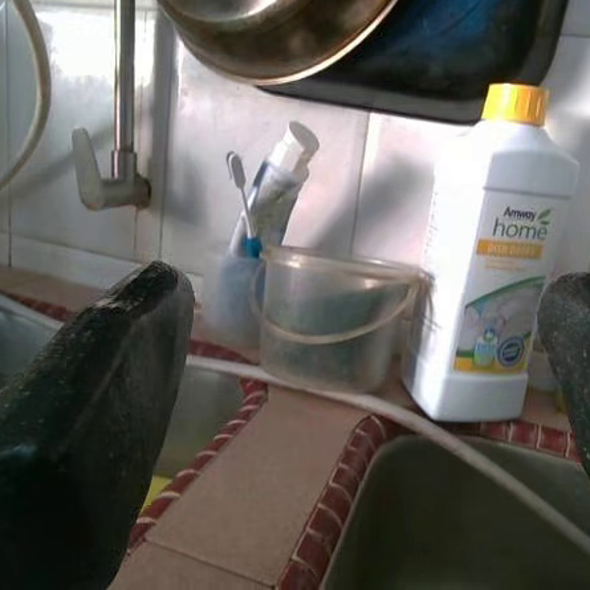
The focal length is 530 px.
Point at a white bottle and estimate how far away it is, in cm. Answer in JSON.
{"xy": [504, 179], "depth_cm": 32.3}
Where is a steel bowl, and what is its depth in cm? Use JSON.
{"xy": [265, 19], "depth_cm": 36.6}
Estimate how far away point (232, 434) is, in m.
0.324
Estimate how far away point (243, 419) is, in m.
0.344
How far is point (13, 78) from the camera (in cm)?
53.5
